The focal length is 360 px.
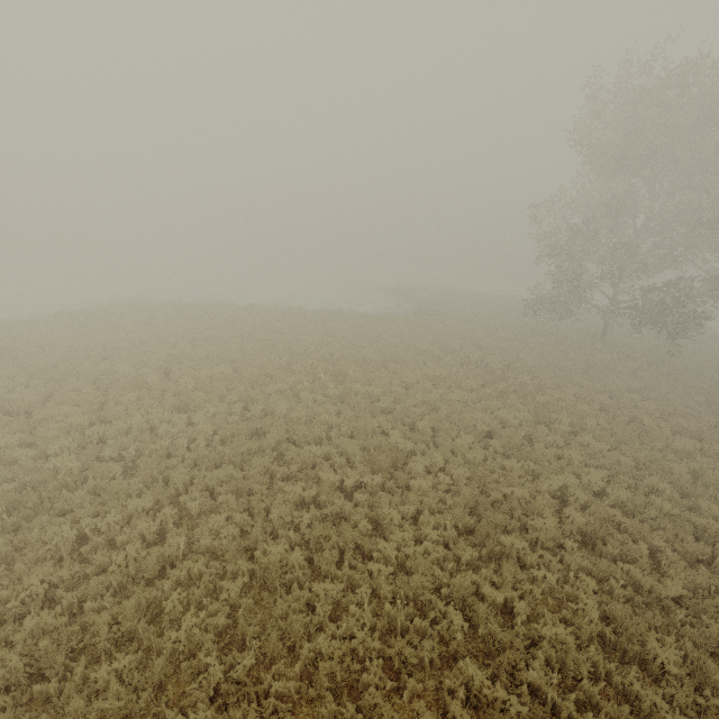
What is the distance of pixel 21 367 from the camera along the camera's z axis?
46.7ft

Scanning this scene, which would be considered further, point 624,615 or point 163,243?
point 163,243

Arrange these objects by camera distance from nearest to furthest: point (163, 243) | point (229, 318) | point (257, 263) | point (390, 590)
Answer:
1. point (390, 590)
2. point (229, 318)
3. point (257, 263)
4. point (163, 243)

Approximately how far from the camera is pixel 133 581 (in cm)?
675

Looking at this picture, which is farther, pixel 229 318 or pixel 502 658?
pixel 229 318

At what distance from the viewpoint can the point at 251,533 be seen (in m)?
7.98

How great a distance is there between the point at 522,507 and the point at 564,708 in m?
4.96

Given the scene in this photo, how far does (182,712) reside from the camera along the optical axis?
5242 mm

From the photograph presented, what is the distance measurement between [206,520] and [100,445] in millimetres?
4604

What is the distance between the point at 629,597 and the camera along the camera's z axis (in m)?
7.56

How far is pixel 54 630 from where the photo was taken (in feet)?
18.5

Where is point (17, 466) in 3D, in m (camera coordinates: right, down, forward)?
(-8.56, 2.68, 8.99)

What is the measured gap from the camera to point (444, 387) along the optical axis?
16625mm

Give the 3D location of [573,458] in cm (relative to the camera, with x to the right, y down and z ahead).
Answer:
(702, 326, 1180)

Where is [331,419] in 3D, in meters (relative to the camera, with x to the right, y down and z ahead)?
(-0.97, 2.12, 12.67)

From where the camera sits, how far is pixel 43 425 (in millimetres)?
11008

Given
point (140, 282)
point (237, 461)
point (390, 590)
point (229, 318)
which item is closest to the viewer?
point (390, 590)

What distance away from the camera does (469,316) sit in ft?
103

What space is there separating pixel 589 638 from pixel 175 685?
705cm

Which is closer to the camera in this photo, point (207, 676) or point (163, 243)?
point (207, 676)

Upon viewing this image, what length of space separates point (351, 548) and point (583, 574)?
16.5 feet
